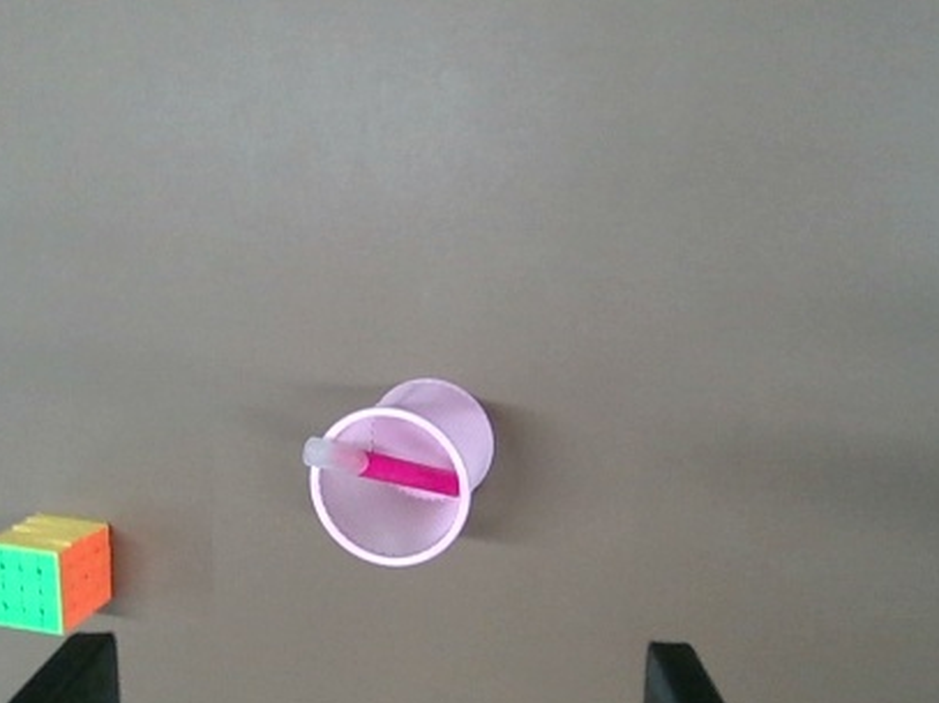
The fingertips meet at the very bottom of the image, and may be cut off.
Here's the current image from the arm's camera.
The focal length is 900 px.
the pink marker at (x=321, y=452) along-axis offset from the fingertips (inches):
12
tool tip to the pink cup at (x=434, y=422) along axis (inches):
13
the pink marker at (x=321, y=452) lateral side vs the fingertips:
left
